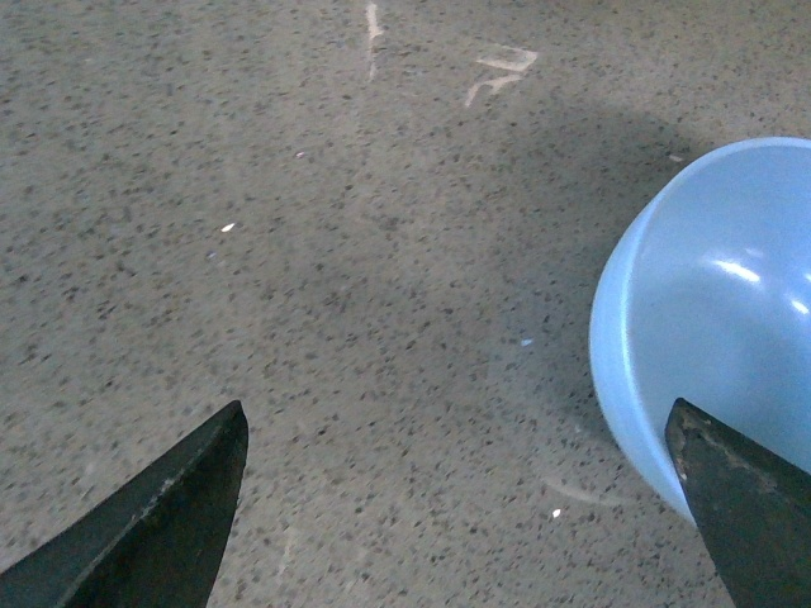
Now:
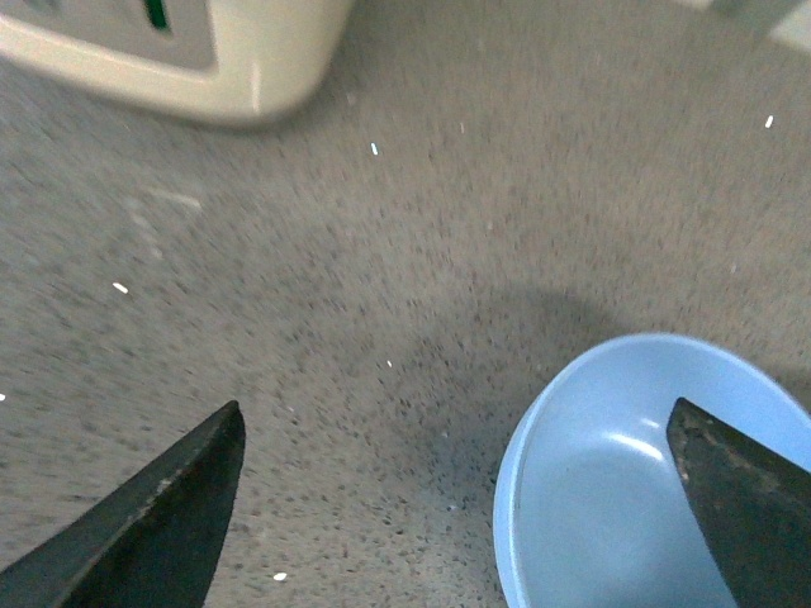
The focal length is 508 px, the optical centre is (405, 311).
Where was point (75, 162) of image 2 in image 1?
[435, 19]
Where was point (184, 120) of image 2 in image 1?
out of view
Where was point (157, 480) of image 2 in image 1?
on the gripper
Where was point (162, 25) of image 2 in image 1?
out of view
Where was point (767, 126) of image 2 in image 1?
out of view
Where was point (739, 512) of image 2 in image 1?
on the gripper
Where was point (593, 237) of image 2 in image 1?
out of view
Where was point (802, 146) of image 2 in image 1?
out of view
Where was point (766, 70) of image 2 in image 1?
out of view
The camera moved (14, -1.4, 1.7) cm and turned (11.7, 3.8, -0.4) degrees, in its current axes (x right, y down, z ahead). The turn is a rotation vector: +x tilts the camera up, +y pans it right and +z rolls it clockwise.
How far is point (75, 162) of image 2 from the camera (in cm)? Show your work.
Match in image 1: (435, 19)
Lens distortion: small
Corrected for the turn = (435, 19) rotated by (-11.7, -3.8, 0.4) degrees = (402, 145)
Shift in x = 402 - 75 = 327 px
Pixels from centre = 402 - 405 = -3 px
Depth = (focal length * move right - pixels from centre * move ahead) / shift = (508 * 14 - (-3) * 1.7) / 327 = (7112 - (-5.1)) / 327 = 7117.1 / 327 = 21.8 cm
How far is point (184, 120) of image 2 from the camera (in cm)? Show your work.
Match in image 1: out of view, so can't triangulate
Estimated depth: about 23.4 cm
